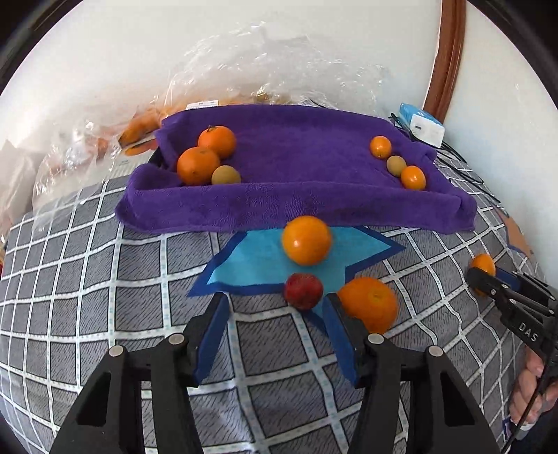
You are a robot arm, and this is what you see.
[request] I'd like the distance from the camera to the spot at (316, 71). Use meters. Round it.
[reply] 0.30 meters
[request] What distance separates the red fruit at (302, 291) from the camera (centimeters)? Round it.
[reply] 12 centimeters
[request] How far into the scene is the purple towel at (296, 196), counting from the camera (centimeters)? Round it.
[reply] 15 centimeters
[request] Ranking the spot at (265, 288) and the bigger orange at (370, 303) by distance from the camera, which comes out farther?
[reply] the spot at (265, 288)
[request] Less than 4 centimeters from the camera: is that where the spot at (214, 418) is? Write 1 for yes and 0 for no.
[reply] 0
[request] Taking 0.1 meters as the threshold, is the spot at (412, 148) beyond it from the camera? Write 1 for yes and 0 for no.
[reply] 1
